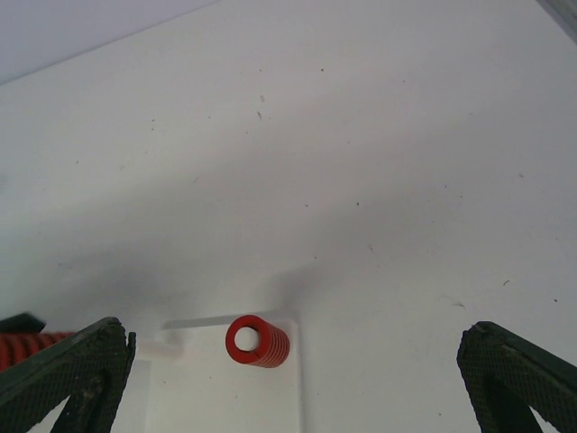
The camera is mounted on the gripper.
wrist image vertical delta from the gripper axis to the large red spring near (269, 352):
108 mm down
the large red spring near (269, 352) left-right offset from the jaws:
14 mm to the left
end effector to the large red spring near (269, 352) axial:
96 mm
